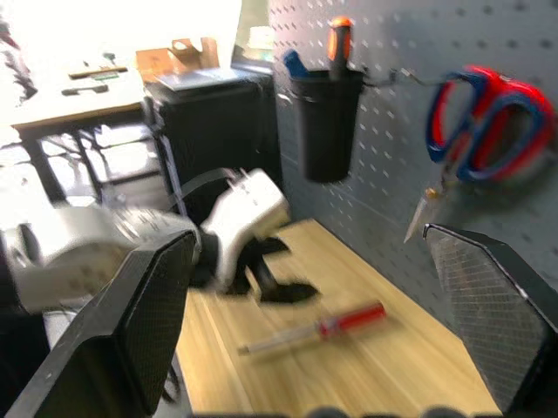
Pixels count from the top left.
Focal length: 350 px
Does the gap between the lens and the point at 442,189 exceed 20 inches? Reply YES or NO.

NO

Depth to the point at 446,274, please. (Unit: inches)

It's about 4 inches away.

Tell me the distance between the camera and the point at 449,74. (Unit: inches)

Somewhere near 12 inches.

What's the camera's distance to the point at 163,352, in inches?

Around 3 inches.

How far away from the viewer does the point at 452,45 sit, in inches?

Roughly 11 inches.

Work out how far the point at 439,44 is from the camera's viewpoint. (Unit: inches)

Its depth is about 12 inches.

Estimate how far the point at 439,44 lies from the point at 449,74 in the physical scene. (Unit: inches)

I get 1 inch.

